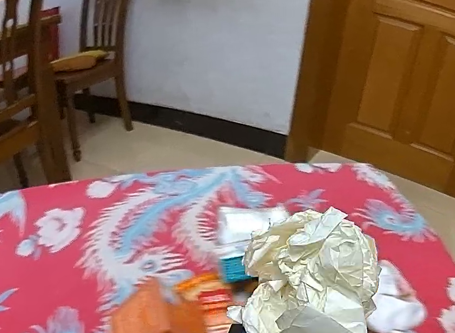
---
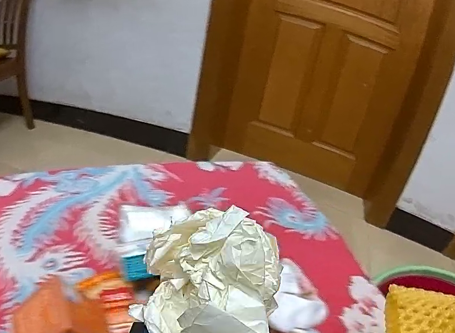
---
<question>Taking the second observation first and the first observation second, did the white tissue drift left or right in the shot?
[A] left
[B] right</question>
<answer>[B] right</answer>
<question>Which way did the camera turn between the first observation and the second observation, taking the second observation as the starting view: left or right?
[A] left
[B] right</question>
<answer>[A] left</answer>
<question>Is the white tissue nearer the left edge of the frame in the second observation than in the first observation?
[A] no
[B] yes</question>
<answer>[B] yes</answer>
